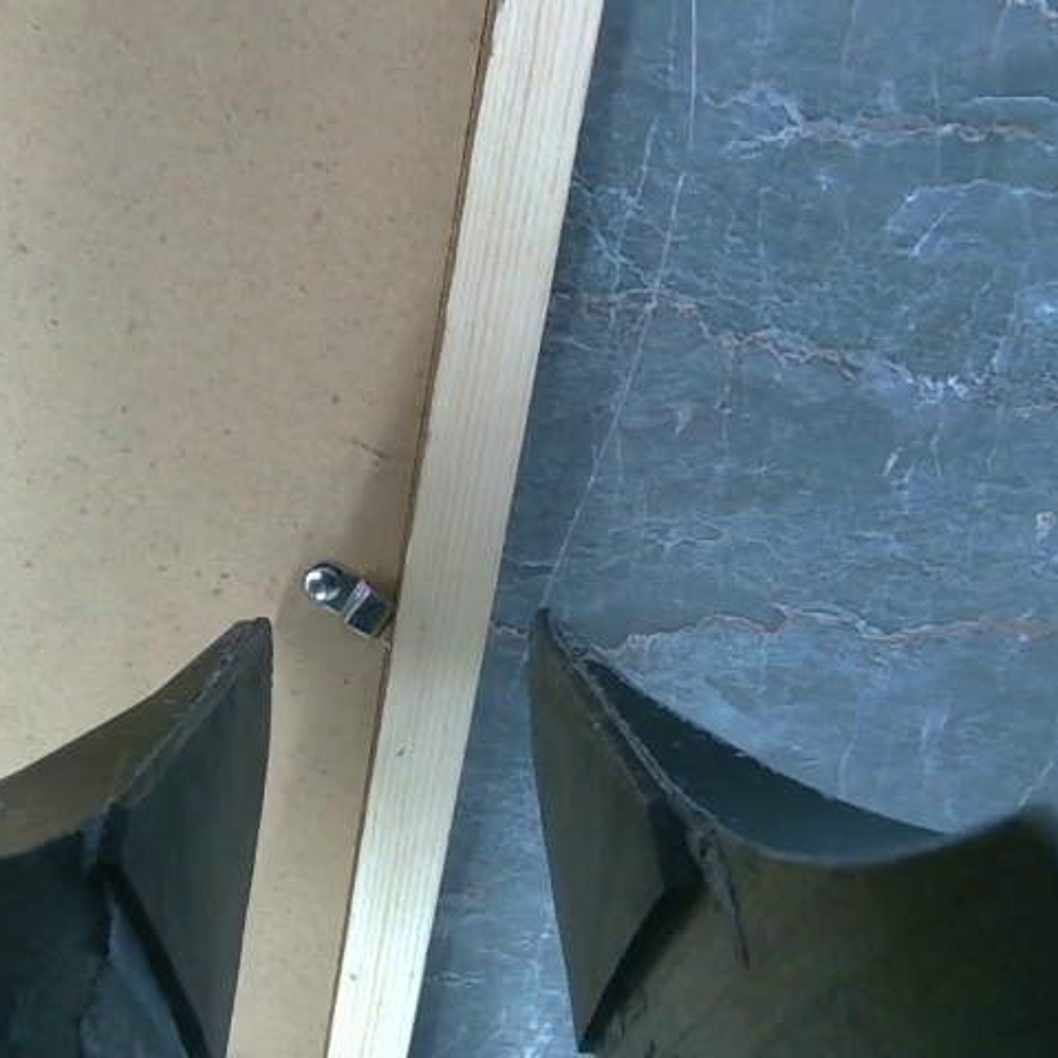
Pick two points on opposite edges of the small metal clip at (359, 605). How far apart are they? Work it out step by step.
True span ≈ 1.7 cm
Endpoints: (308, 569), (387, 625)
Span in pixels = √((387 - 308)² + (625 - 569)²) = 97 px
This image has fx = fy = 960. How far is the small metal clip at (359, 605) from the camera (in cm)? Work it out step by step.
Depth = focal length · true span / span in pixels = 960 · 1.7 / 97 = 16.8 cm
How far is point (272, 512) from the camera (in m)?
0.160
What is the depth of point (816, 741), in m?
0.185
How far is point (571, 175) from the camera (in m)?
0.154
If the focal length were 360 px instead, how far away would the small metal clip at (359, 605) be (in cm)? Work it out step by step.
Depth = focal length · true span / span in pixels = 360 · 1.7 / 97 = 6.3 cm
